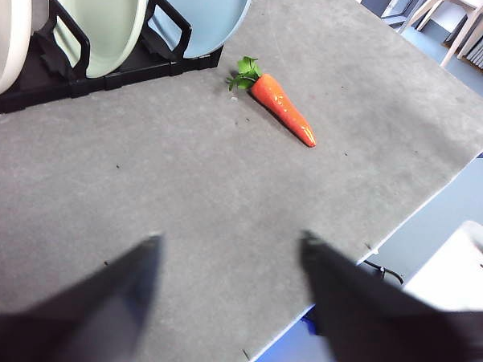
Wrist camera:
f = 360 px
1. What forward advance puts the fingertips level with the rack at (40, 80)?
I'd say 37.0 centimetres.
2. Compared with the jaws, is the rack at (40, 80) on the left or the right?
Left.
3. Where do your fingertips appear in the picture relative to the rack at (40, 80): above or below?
In the picture, the fingertips are below the rack at (40, 80).
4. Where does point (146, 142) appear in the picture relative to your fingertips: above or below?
In the picture, point (146, 142) is above the fingertips.
